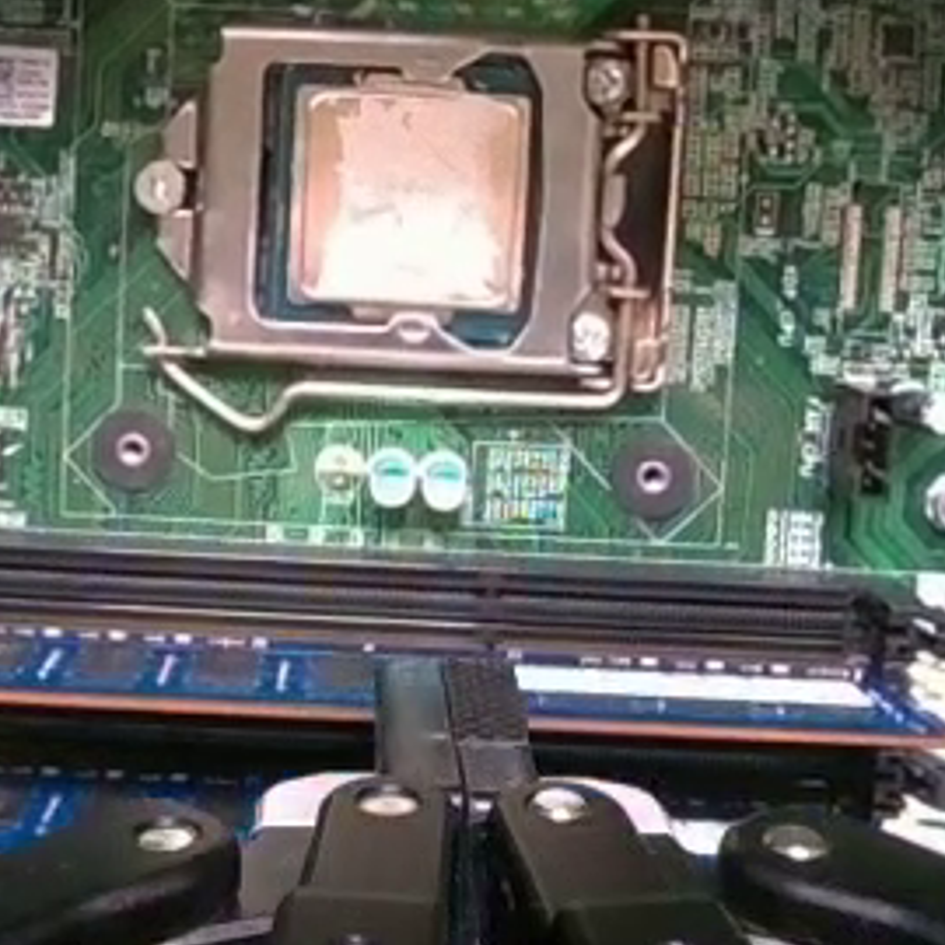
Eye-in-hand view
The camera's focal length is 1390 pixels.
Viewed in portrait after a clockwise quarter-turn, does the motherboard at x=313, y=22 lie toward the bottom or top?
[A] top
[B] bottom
[A]

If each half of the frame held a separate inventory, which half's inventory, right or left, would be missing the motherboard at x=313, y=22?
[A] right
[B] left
[A]

